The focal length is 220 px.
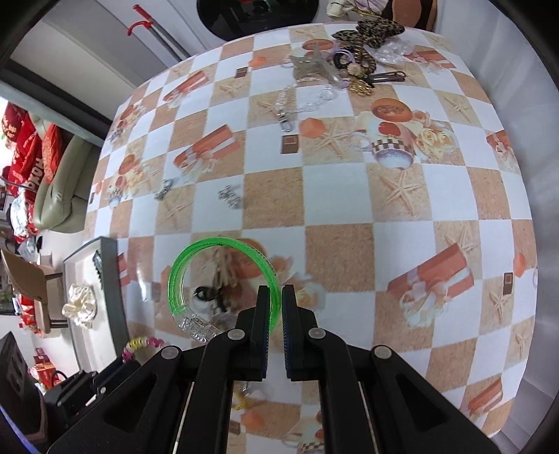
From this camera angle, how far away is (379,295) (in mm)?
177

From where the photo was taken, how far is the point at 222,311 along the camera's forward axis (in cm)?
21.7

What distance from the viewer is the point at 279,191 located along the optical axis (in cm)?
22.0

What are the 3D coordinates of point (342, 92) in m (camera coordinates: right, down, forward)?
(0.086, -0.185, 0.216)

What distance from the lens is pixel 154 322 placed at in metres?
0.24

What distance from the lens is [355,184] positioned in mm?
199

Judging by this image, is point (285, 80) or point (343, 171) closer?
point (343, 171)

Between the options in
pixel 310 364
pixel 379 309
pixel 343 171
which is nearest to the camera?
pixel 310 364

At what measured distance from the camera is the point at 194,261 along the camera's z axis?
0.23 m

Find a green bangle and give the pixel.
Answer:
(226, 242)

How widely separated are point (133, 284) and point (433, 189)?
15.73 inches

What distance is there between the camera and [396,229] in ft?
0.60

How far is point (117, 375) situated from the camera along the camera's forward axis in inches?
4.81

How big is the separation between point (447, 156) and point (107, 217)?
0.52 m

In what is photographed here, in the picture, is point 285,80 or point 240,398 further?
point 285,80

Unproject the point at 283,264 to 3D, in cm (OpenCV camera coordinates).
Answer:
(0.9, 2.5, 20.7)

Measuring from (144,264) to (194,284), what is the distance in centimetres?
9.5

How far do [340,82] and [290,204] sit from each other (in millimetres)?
170
